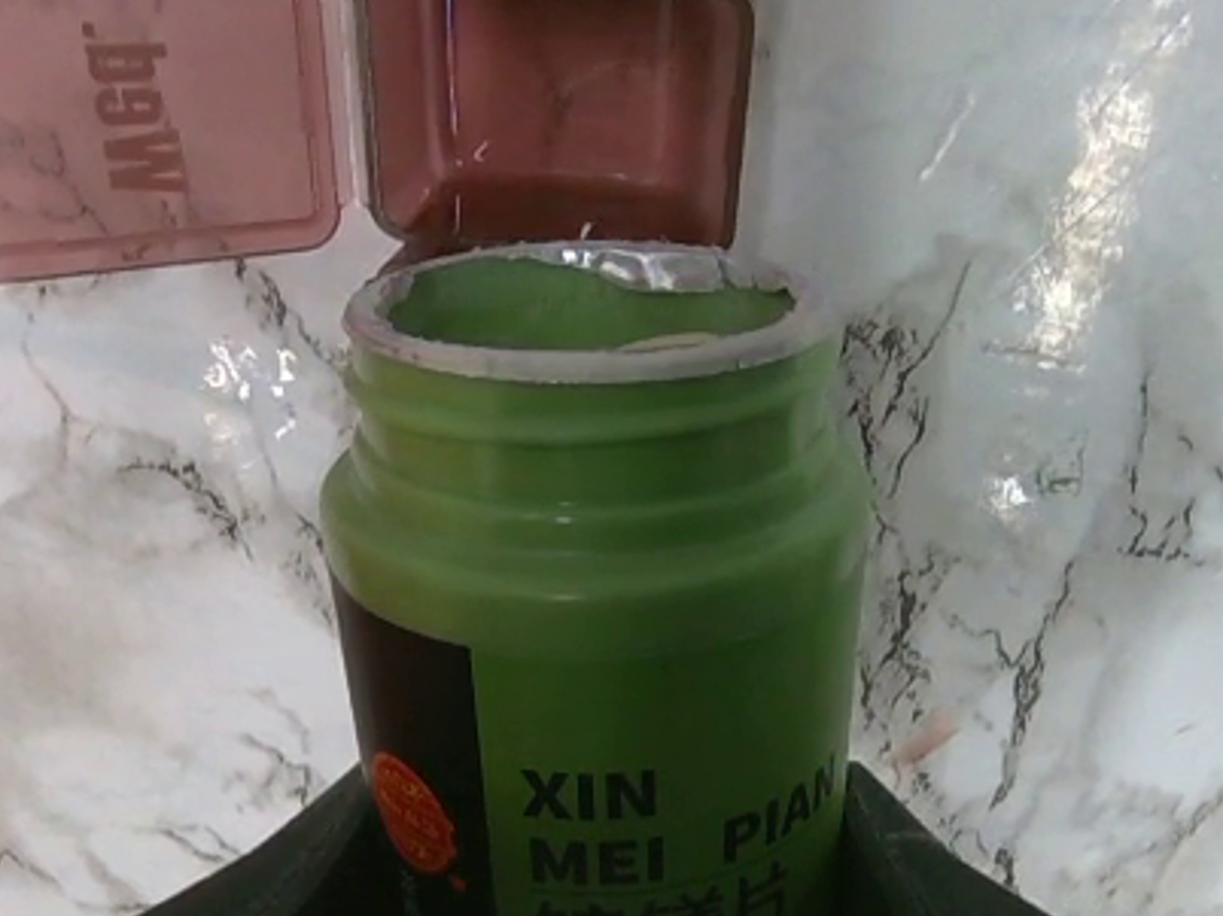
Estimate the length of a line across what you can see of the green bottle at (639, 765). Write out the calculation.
Actual span ≈ 4.4 cm
Edge pixels: (366, 765), (844, 765)
Span in the image = 844 − 366 = 478 px
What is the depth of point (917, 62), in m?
0.131
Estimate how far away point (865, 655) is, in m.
0.179
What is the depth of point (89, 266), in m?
0.114
